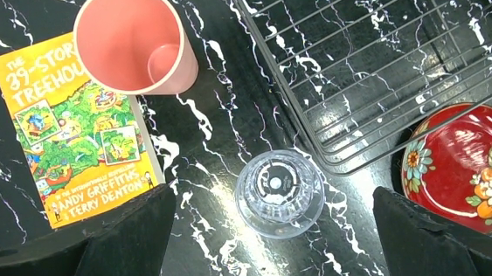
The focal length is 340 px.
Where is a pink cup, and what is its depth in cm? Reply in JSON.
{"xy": [132, 39], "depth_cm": 34.4}
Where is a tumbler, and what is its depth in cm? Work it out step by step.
Pixel: (279, 193)
Edges: (271, 151), (287, 238)
Apparent size = sqrt((287 - 271)**2 + (238 - 151)**2) = 88 px
Actual size ~ 10.7 cm
Depth = focal length * actual size / apparent size = 340 * 10.7 / 88 = 41.3 cm
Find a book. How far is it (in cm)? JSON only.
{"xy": [78, 144], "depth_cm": 37.3}
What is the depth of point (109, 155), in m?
0.374
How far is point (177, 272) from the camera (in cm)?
40.8
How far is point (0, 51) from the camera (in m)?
0.388
